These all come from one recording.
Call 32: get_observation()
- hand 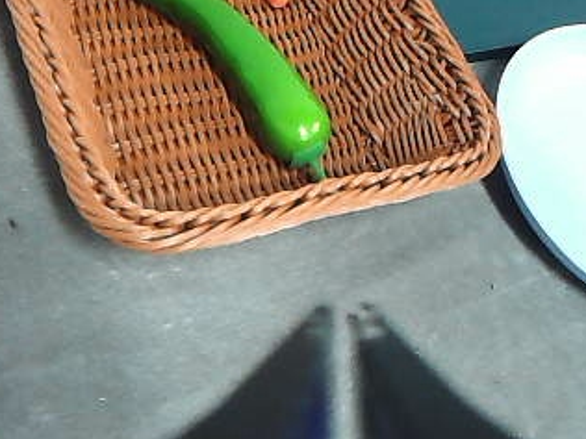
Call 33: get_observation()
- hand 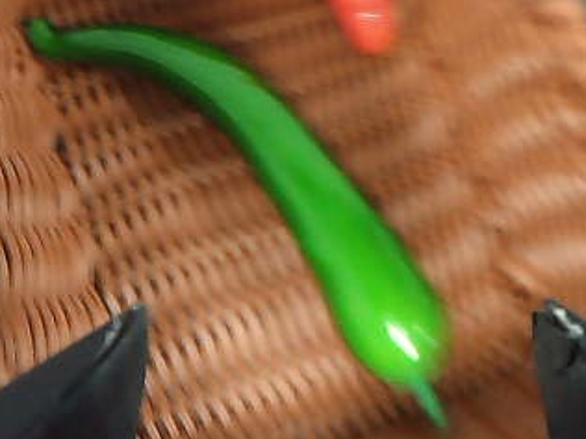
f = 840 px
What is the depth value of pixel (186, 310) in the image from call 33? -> 11 inches
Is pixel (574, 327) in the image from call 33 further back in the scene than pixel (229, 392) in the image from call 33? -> No
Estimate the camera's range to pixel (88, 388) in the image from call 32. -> 13 inches
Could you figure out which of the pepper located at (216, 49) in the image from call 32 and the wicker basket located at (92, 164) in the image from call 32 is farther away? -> The pepper
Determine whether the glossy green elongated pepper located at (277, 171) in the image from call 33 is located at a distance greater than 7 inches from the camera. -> Yes
